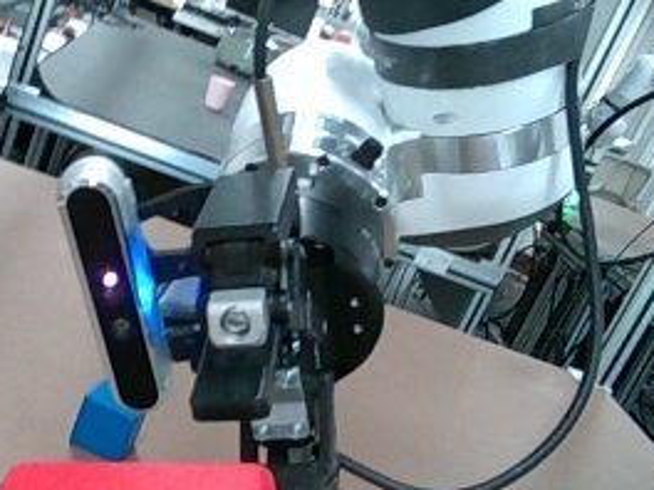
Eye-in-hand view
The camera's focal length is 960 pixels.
Q: What distance separates the spot at pixel <536, 105> from the camera? Answer in cm. Roughly is fine.
A: Looking through the camera, the spot at pixel <536, 105> is about 47 cm away.
Q: How far into the scene is the spot at pixel <474, 100>, counting from the camera? Answer in cm. Roughly is fine.
A: From the viewpoint of this photo, the spot at pixel <474, 100> is 47 cm away.
Q: How much distance lies between the spot at pixel <466, 184> and the spot at pixel <623, 473>, point to point? Answer in cm. Roughly is fine.
A: From the spot at pixel <466, 184> to the spot at pixel <623, 473> it is 101 cm.
Q: Which is farther from the spot the photo was taken from, the spot at pixel <623, 473> or the spot at pixel <466, 184>?
A: When the spot at pixel <623, 473> and the spot at pixel <466, 184> are compared by camera distance, the farther is the spot at pixel <623, 473>.
Q: How much distance separates the camera from the spot at pixel <442, 241>? Answer in cm. Roughly is fine.
A: Relative to the camera, the spot at pixel <442, 241> sits at a depth of 50 cm.
Q: Estimate how far the spot at pixel <536, 105> lies from the spot at pixel <335, 196> in the physical scene. Answer in cm. Roughly is fine.
A: A string stretched from the spot at pixel <335, 196> to the spot at pixel <536, 105> would measure 11 cm.
Q: What's the camera's distance to the spot at pixel <397, 77>? Answer in cm. Roughly is fine.
A: Looking through the camera, the spot at pixel <397, 77> is about 48 cm away.
Q: How far does the spot at pixel <335, 196> lie from the point of view of this shot? Answer in cm. Roughly is fine.
A: The estimated depth of the spot at pixel <335, 196> from the camera is 44 cm.
